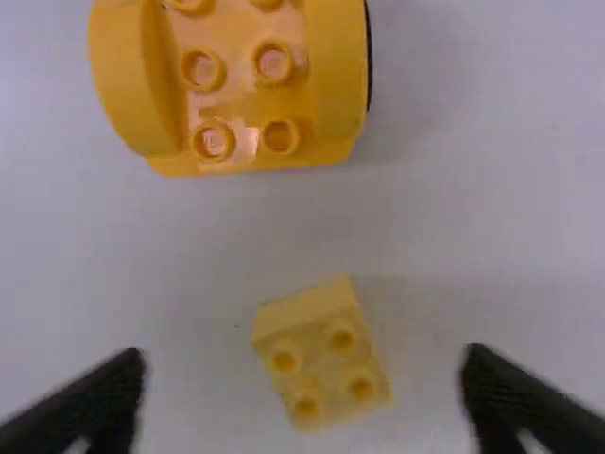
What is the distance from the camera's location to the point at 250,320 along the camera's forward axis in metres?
0.12

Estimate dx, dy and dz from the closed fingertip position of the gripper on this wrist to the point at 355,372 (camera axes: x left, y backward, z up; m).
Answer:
(-0.013, -0.004, -0.003)

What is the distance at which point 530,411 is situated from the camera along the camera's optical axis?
0.07m

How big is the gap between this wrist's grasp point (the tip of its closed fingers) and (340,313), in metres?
0.02

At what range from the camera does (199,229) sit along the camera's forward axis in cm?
11.3

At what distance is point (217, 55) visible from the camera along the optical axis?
78 mm

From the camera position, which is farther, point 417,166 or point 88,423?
point 417,166

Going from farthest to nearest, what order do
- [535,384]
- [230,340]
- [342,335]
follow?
[230,340] → [342,335] → [535,384]

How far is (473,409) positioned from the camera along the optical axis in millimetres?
90

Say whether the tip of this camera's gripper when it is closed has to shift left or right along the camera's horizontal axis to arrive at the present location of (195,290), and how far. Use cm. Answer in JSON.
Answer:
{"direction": "left", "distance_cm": 3.6}

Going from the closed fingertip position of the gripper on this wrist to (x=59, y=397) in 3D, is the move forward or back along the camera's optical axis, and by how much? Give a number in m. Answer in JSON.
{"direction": "back", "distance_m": 0.028}

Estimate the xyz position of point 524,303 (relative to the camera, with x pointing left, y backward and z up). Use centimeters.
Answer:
(-7.1, -11.9, -2.3)

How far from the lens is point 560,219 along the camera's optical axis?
4.37 inches

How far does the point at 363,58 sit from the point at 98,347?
12.3 cm

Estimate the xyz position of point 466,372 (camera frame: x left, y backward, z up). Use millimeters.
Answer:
(-42, -95, -36)

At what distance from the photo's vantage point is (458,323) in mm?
122

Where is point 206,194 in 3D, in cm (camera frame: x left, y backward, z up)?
(2.9, -11.0, 1.1)

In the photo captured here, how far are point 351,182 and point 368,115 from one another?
0.75 inches

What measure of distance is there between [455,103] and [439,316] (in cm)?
6.6

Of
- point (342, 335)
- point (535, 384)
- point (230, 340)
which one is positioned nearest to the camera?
point (535, 384)

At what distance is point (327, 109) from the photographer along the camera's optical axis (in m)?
0.08

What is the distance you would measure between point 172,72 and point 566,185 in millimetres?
111

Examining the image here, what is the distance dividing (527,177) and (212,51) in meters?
0.09

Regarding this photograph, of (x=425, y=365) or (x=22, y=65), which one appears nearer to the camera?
(x=22, y=65)

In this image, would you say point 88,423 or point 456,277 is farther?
point 456,277

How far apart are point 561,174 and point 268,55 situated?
9.0 cm

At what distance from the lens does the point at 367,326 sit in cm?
12.2
